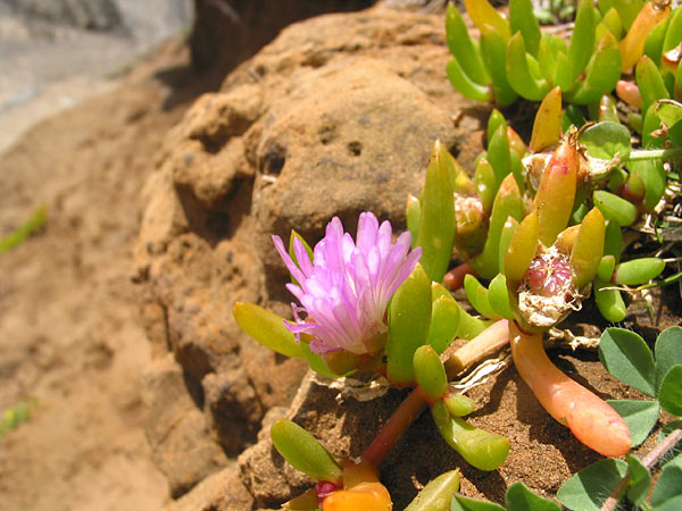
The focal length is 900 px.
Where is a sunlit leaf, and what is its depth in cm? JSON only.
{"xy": [629, 359], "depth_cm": 15.6}
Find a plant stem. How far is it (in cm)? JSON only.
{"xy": [419, 396], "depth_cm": 17.1}
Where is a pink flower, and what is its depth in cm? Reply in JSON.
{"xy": [348, 284], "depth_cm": 15.8}
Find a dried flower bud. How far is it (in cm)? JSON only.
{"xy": [548, 290], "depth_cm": 16.0}
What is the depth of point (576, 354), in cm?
17.4
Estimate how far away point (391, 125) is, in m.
0.214
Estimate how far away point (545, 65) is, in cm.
20.1
